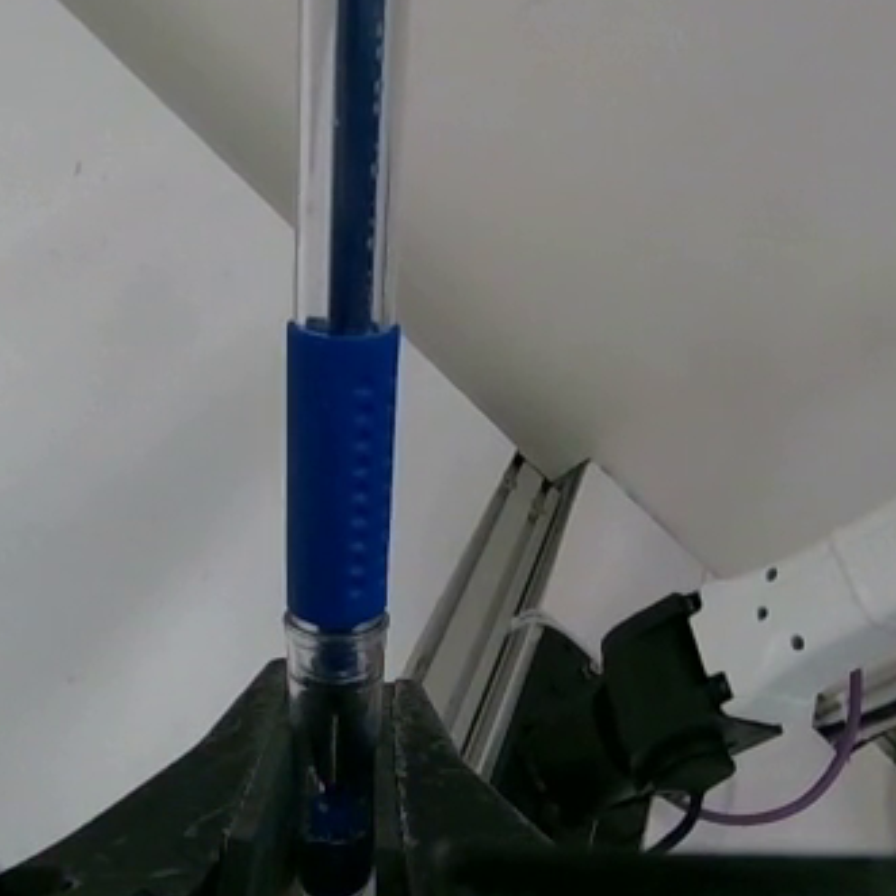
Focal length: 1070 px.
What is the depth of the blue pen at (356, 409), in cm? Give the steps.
True span: about 1.0 cm
Edge pixels: (289, 408), (394, 410)
Span in the image = sqrt((394 - 289)^2 + (410 - 408)^2) = 105 px
Depth = focal length * true span / span in the image = 1070 * 1.0 / 105 = 10.2 cm
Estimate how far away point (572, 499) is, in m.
0.785
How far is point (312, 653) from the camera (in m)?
0.113
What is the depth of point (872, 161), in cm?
64.2
